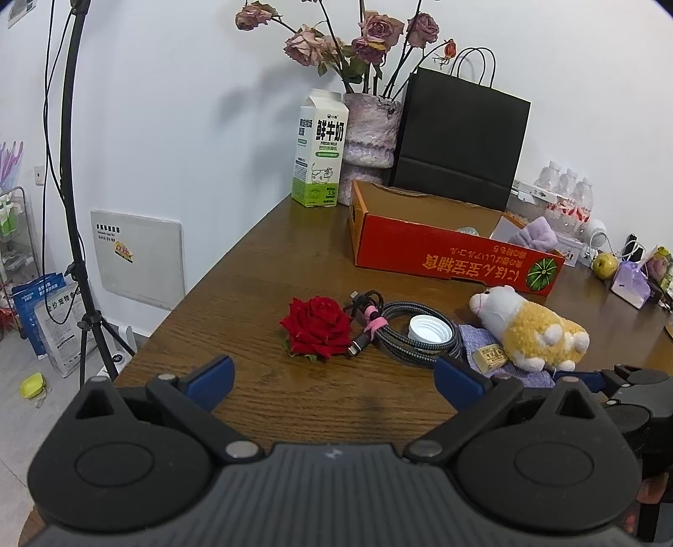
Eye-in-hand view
1. What's the length of the vector from point x=541, y=142 to point x=82, y=212, in inches?
58.1
2. Which has the lower depth value, point x=82, y=212 or point x=421, y=207?
point x=421, y=207
3. Please report the distance between the lens and point x=541, y=142. In inches, please.
23.9
4. Need the closer of point x=564, y=364 and point x=164, y=137 to the camera.
point x=564, y=364
5. distance from camera to point x=207, y=223, in inches?
32.7
6. At what distance from the camera does point x=149, y=88 appear, in inches?
25.7
